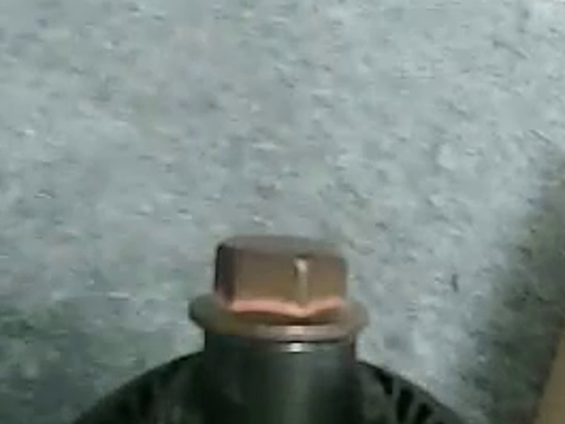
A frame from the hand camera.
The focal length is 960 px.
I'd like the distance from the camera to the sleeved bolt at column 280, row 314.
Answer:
4.5 in
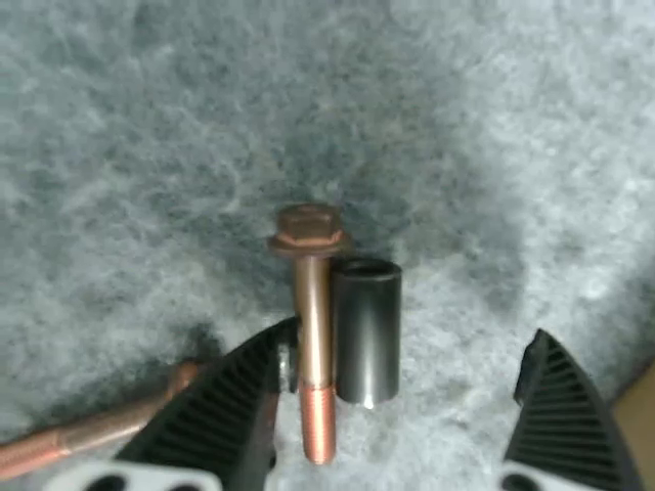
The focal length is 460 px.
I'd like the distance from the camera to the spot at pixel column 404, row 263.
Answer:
5.0 in
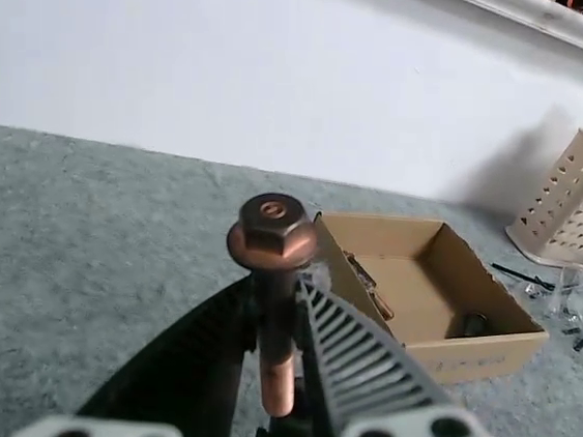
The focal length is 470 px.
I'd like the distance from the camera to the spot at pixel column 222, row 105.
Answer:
19.4 in
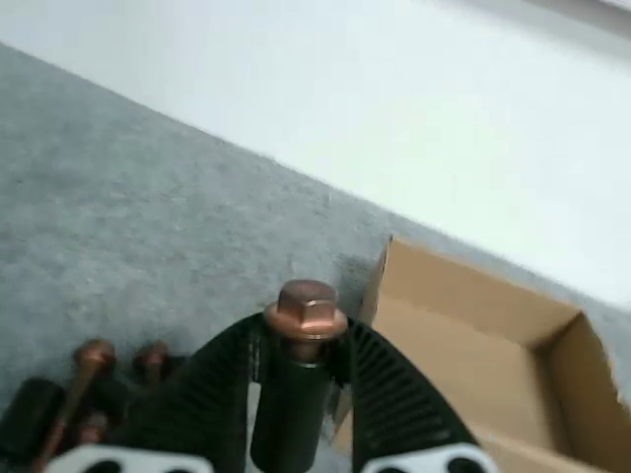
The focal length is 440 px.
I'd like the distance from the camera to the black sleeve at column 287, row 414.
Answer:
4.8 in
